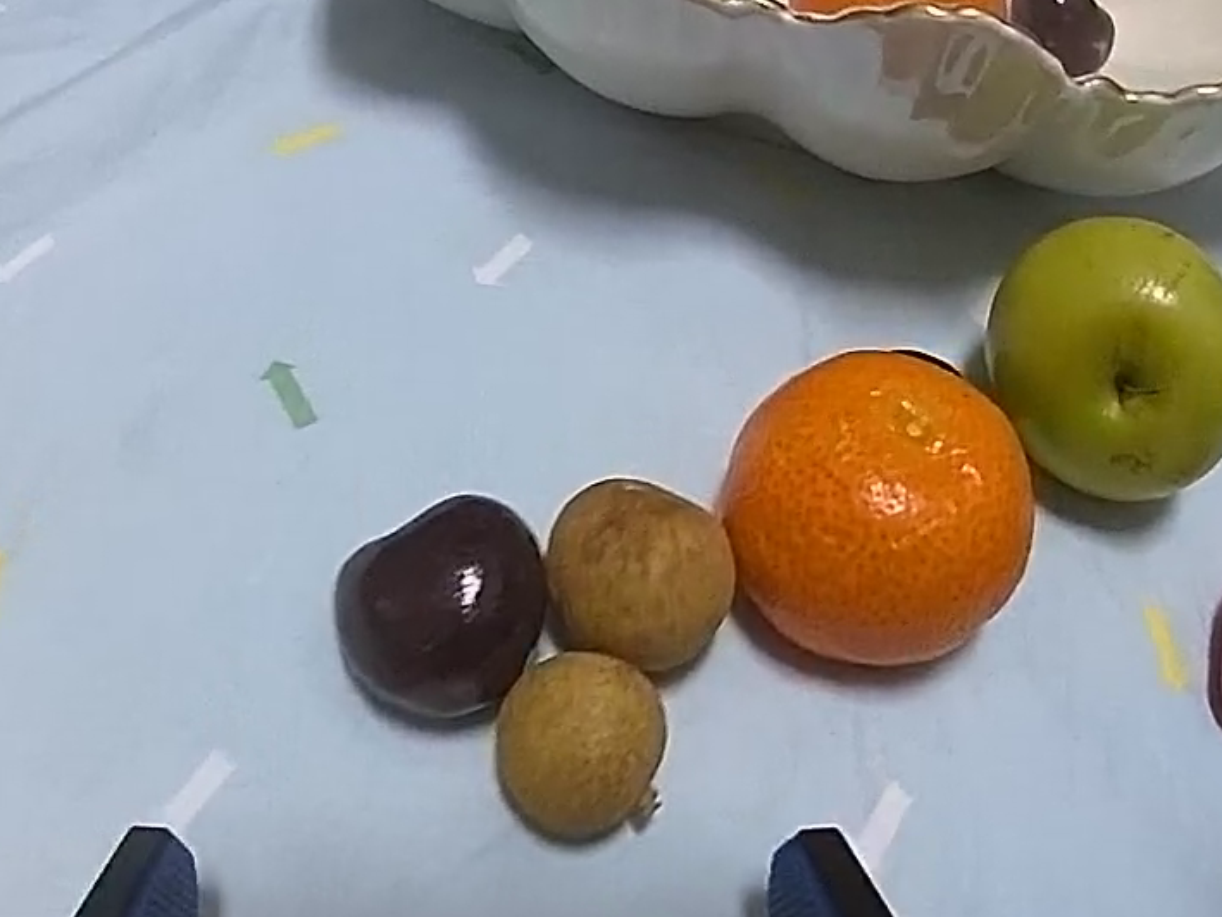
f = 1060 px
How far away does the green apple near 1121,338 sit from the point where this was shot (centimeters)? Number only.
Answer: 13.9
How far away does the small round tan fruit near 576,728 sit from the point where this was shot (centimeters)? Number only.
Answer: 12.8
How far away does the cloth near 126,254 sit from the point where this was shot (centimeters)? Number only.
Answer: 19.2
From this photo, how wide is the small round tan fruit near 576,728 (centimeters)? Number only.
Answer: 2.1
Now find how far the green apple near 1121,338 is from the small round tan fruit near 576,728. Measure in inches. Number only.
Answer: 4.1
